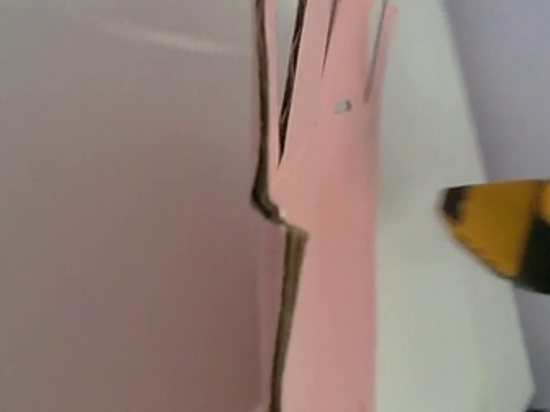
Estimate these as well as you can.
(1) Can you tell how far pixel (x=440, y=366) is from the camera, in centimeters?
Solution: 48.0 cm.
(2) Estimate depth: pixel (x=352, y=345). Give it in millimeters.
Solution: 370 mm.
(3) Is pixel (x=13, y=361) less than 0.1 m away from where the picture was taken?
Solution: Nope.
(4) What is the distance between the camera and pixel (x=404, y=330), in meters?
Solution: 0.439 m.
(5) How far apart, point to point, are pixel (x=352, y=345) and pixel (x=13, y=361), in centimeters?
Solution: 21.7 cm.
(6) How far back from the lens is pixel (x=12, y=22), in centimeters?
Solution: 22.7 cm.
